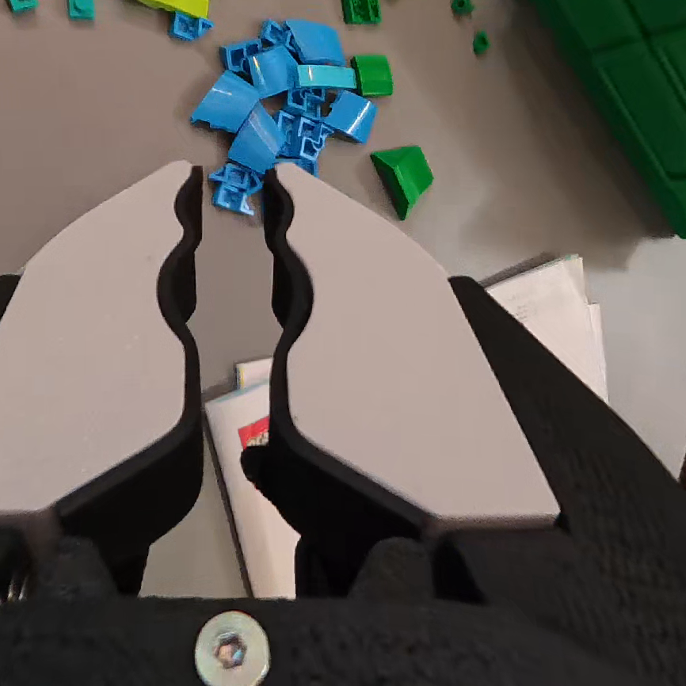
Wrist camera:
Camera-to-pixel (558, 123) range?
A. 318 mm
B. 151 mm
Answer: A
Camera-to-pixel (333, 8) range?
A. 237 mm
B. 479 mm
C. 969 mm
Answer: A
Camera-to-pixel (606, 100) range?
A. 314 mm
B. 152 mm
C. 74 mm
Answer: A
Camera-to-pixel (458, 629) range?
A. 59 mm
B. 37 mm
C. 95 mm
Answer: A
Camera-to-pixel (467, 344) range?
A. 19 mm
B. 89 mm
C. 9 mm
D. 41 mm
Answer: B
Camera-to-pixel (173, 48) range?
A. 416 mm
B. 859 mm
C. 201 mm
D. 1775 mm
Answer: C
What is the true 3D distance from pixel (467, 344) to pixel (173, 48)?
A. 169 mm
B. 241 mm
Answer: A
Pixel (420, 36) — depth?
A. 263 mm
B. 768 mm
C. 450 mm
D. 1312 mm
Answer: A
